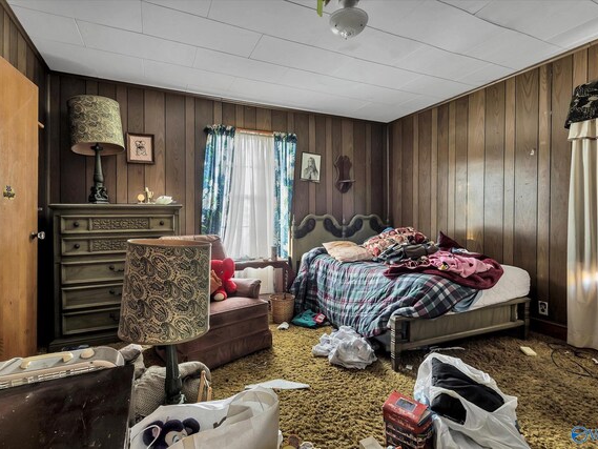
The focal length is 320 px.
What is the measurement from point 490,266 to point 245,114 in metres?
3.08

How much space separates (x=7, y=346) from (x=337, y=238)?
3.40 m

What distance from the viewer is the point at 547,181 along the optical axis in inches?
115

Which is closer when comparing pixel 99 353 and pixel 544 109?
pixel 99 353

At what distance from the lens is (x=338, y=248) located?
357cm

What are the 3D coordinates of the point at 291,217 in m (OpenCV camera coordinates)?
(-0.10, -0.09, 4.15)

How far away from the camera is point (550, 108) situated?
2897 millimetres

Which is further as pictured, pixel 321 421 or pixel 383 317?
pixel 383 317

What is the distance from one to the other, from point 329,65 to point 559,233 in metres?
2.55

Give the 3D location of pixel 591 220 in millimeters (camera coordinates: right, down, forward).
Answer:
(2341, -33, 2569)

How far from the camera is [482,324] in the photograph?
8.55ft

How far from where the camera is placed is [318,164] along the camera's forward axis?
4.36m

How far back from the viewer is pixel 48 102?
3.03m

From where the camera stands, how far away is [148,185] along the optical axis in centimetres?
345

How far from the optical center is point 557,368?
2.29 metres

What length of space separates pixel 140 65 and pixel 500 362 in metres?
3.89

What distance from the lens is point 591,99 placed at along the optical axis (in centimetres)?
255

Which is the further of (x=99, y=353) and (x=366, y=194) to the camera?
(x=366, y=194)

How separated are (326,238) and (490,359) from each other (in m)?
2.31

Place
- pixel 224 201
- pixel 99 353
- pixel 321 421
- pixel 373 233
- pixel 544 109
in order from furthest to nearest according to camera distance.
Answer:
pixel 373 233
pixel 224 201
pixel 544 109
pixel 321 421
pixel 99 353

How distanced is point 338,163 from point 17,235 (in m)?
3.49

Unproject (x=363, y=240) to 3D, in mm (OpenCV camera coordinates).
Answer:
(911, 225, 4556)

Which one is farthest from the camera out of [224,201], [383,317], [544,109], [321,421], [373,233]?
[373,233]
